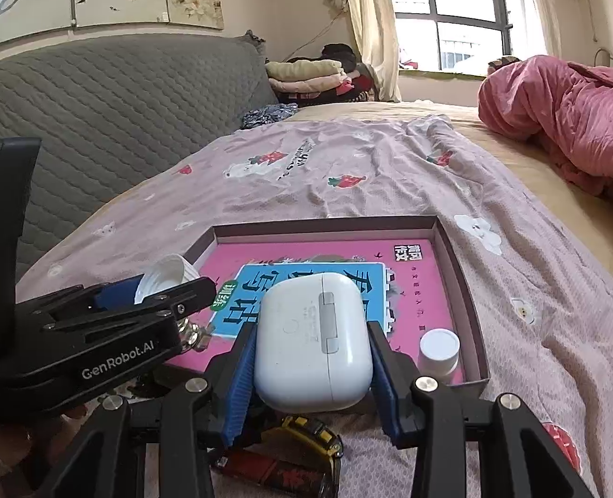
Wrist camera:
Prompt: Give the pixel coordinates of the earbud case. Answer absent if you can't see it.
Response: 313,342

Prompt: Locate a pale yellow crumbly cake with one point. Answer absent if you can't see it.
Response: absent

